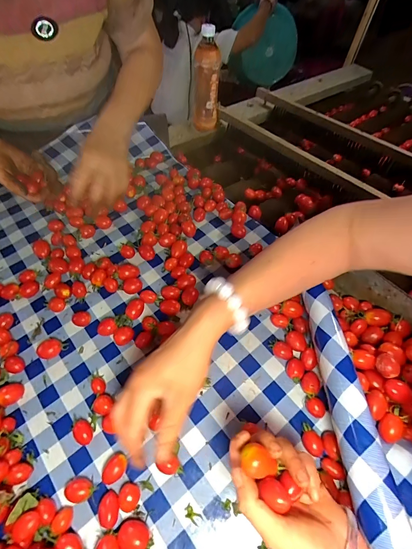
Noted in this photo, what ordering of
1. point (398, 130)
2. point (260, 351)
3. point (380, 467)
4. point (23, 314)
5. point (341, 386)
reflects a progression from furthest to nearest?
1. point (398, 130)
2. point (23, 314)
3. point (260, 351)
4. point (341, 386)
5. point (380, 467)

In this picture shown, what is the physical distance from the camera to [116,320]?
18.65 inches

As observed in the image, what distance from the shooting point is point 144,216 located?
60.9 centimetres

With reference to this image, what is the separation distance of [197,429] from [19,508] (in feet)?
0.696

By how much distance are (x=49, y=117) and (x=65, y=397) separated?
0.499 metres

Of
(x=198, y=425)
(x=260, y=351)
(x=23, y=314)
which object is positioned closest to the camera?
(x=198, y=425)

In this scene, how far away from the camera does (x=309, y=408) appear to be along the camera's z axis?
0.400m

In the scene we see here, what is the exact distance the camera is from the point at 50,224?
1.908 feet

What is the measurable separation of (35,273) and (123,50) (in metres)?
0.466

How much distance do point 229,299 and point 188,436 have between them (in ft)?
0.677

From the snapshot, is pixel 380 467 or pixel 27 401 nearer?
pixel 380 467

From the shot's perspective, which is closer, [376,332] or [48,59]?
[376,332]

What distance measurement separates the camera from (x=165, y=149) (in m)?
0.721

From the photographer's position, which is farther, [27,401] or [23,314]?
[23,314]

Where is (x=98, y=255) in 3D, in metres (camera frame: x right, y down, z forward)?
(-0.199, -0.034, 0.557)

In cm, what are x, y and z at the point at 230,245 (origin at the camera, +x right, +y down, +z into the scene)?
(4.6, -5.4, 57.0)

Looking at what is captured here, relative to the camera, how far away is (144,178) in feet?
2.214

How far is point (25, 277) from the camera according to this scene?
52.1 centimetres

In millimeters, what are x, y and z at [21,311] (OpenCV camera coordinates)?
(-306, 61, 501)

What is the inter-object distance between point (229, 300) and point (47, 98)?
490mm

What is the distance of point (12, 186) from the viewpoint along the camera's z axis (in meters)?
0.526

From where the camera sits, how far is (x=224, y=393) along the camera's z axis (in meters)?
0.420

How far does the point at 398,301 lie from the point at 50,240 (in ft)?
1.914
